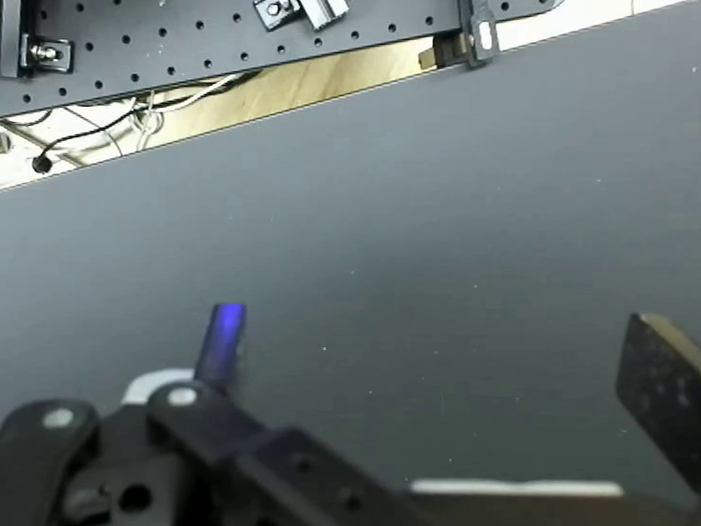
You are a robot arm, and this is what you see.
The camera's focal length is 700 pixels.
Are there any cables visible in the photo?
Yes, near the top left

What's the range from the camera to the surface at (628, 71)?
57.8 centimeters

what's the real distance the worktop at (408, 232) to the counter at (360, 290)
6.5 centimeters

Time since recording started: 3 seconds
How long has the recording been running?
3 seconds

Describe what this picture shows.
A wrist camera looks down at a plain dark grey surface, with dark gripper parts along the bottom and right edges, a blue-tinted upright piece at the lower left, and a black perforated board with loose cables and a wood-toned area at the top.

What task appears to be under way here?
No clear task can be made out; the gripper just seems to be positioned over a mostly bare grey surface.

